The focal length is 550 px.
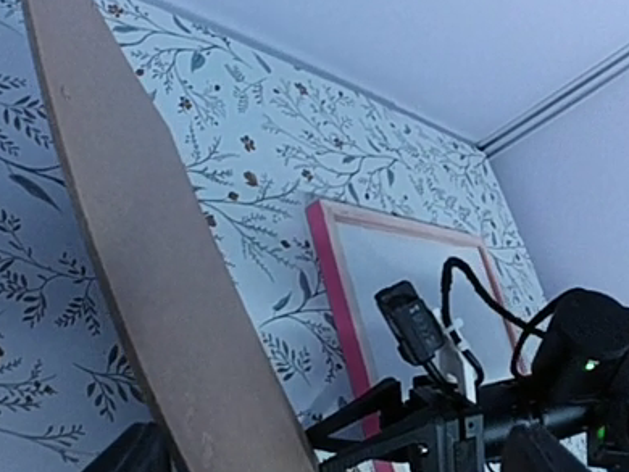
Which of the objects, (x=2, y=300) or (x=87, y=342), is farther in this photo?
(x=87, y=342)

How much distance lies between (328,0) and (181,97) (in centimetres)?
22.6

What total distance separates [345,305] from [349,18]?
34.7 cm

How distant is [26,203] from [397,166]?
48.0cm

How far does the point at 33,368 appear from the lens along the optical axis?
0.899ft

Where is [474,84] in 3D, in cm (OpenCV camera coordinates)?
(25.4, -23.7, 82.0)

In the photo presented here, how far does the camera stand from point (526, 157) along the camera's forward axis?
98.2cm

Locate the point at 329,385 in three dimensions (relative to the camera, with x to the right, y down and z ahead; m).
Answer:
(0.012, 0.121, 0.435)

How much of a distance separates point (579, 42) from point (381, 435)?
2.412 feet

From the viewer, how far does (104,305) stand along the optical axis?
324 mm

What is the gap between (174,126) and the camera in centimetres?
43.9

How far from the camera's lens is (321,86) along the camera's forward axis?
2.125 feet

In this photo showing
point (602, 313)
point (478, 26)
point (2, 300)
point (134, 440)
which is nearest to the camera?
point (134, 440)

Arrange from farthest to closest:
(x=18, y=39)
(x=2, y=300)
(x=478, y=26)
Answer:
(x=478, y=26), (x=18, y=39), (x=2, y=300)

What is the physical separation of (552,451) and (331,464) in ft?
0.857

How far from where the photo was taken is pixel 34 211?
0.314m

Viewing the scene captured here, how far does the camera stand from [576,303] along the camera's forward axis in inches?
13.17

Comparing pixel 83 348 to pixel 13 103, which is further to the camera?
pixel 13 103

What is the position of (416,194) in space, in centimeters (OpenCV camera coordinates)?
(13.2, -5.3, 69.8)

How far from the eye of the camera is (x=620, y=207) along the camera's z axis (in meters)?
0.850

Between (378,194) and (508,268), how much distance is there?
0.311 metres

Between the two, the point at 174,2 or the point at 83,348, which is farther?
the point at 174,2

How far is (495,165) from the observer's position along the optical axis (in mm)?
1023
